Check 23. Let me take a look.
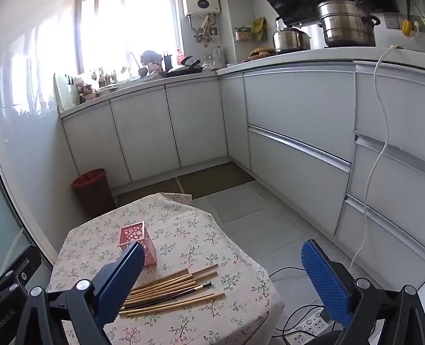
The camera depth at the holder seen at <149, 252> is 45 cm.
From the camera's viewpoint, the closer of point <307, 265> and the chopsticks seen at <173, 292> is point <307, 265>.
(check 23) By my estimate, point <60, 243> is 71 cm from the camera.
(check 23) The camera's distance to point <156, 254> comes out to 51 cm.
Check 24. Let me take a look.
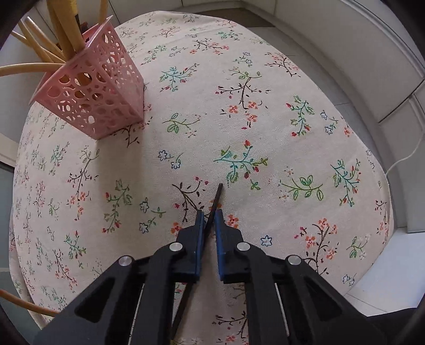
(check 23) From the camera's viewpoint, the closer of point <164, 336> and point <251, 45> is point <164, 336>.
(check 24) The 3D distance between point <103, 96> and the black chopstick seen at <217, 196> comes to 12 cm.
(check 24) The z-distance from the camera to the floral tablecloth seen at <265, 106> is 14 cm.
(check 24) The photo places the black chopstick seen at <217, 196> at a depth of 13 cm.
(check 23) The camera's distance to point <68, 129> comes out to 109 cm.
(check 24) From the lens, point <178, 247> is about 8 cm away.
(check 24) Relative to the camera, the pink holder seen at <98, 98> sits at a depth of 10 cm.
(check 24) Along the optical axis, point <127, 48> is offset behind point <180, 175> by 7 cm.
